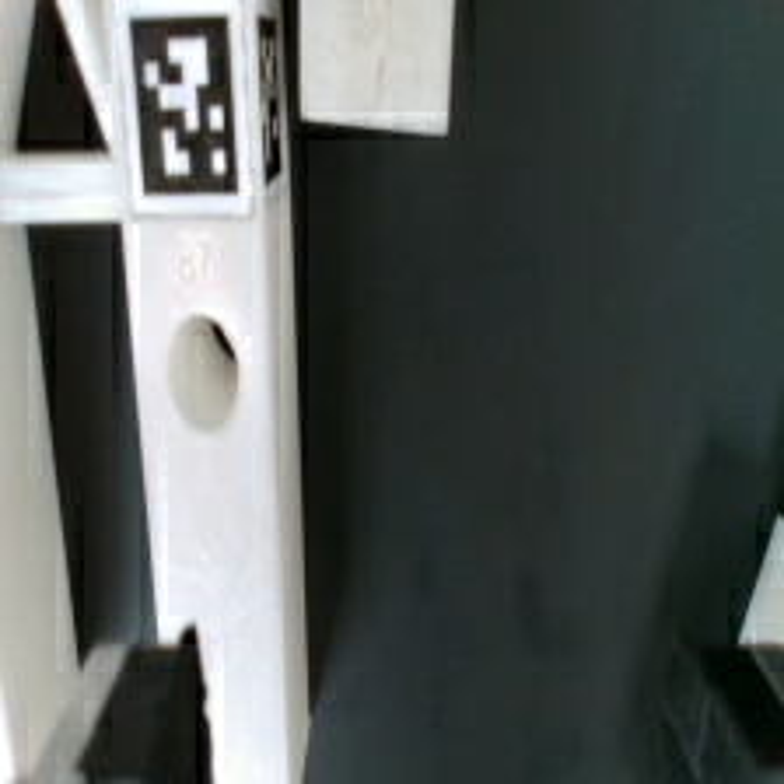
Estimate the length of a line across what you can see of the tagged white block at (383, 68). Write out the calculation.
Real size ≈ 3.0 cm
Edges: (302, 68), (449, 68)
Apparent size = 449 - 302 = 147 px
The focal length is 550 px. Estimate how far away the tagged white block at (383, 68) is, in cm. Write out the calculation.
Depth = focal length × real size / apparent size = 550 × 3.0 / 147 = 11.2 cm
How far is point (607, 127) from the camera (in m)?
0.145
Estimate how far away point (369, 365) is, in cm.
15.6
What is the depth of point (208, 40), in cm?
11.2
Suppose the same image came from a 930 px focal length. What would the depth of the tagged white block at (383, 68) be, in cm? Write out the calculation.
Depth = focal length × real size / apparent size = 930 × 3.0 / 147 = 19.0 cm
